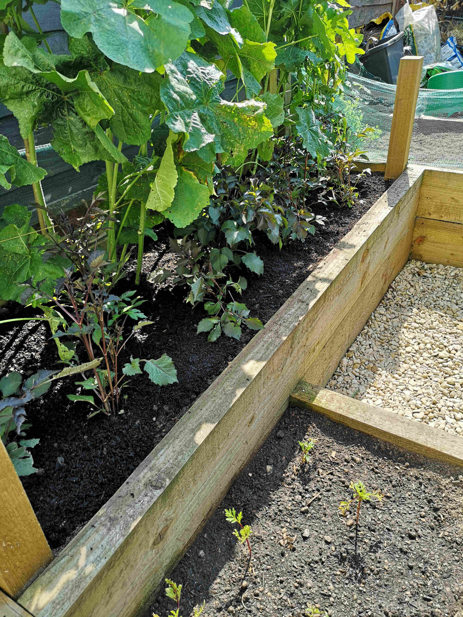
Input: What's your best estimate of how long the green leafy plant located at 97,310 is in centimetres? Leave out the unit.
Output: 38
Input: Out of the black plastic bucket located at 384,58 and the plant stem located at 141,233, which one is the farther away?
Output: black plastic bucket
Input: Who is nearer to the camera, the green leafy plant located at 97,310 or the wooden corner post located at 403,115?
Output: green leafy plant
Input: If you measured the wooden corner post located at 403,115 with a tape, what would you get along its longest side in centimetres? Leave out the unit.
Output: 40
